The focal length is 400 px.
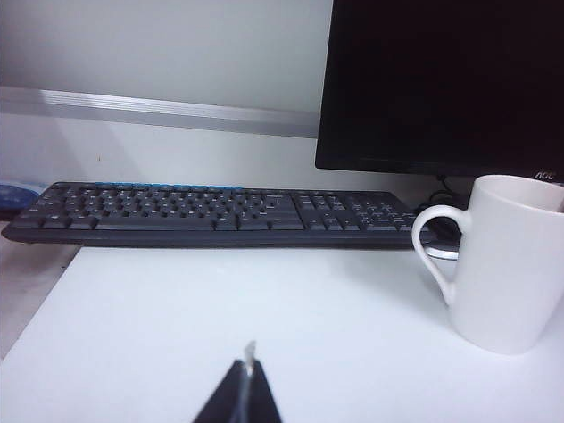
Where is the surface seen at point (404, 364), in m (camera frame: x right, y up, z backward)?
(0.089, -0.111, -0.294)

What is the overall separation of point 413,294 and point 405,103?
0.200 metres

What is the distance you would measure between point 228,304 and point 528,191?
265mm

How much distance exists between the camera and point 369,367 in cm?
28.9

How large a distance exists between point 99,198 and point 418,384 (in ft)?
1.235

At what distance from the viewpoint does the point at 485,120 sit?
0.442 metres

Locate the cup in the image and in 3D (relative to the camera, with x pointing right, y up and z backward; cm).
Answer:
[515, 265], at (16.4, -3.8, -28.4)

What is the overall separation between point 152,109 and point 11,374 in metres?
0.420

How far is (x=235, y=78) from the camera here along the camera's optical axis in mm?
591

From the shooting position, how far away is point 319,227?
0.439 meters

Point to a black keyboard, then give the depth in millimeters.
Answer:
(211, 211), 452 millimeters

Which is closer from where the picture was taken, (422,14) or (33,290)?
(33,290)

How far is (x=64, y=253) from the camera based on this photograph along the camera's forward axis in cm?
40.1

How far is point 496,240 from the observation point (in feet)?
0.945

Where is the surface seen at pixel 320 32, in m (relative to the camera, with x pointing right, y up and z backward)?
(0.055, 0.252, -0.572)

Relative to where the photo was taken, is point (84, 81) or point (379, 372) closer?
point (379, 372)

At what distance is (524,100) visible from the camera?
0.434m

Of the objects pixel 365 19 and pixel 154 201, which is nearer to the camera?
pixel 365 19

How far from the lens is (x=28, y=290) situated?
0.343 m
